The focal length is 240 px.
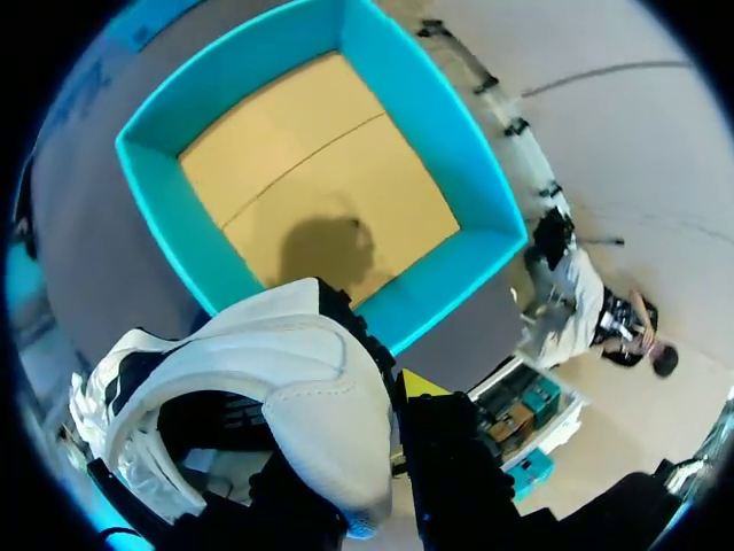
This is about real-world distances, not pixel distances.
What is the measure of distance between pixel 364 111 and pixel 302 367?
12.98 inches

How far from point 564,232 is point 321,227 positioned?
1668 mm

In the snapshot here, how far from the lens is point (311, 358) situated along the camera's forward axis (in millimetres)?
85

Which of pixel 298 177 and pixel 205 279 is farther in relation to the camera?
pixel 298 177

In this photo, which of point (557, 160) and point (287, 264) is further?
point (557, 160)

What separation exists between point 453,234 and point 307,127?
0.864ft

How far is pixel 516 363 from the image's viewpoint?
1.475 meters

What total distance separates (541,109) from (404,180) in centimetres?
130.7

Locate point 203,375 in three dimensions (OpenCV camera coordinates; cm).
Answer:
(-7.2, 3.8, 7.2)

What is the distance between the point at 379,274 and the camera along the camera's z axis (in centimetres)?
34.5

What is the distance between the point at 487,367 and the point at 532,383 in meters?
1.174

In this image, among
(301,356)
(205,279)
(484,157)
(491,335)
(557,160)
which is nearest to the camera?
(301,356)

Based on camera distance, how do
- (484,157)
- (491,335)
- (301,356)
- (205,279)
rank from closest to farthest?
(301,356)
(205,279)
(484,157)
(491,335)

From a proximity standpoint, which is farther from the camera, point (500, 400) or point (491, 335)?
point (500, 400)

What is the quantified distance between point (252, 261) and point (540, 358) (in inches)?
53.15

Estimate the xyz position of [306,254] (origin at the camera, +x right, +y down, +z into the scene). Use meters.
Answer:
(-0.102, -0.038, 0.312)

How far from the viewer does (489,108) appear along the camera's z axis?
106.0cm

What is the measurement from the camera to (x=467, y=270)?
0.839ft

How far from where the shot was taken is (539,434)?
1196 mm

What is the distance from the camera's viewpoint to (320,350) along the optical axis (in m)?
0.089

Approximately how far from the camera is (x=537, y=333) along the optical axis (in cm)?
121.1

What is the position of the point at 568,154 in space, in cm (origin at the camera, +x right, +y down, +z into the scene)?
(109.6, -75.6, 96.0)

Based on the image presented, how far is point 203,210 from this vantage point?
0.811 feet
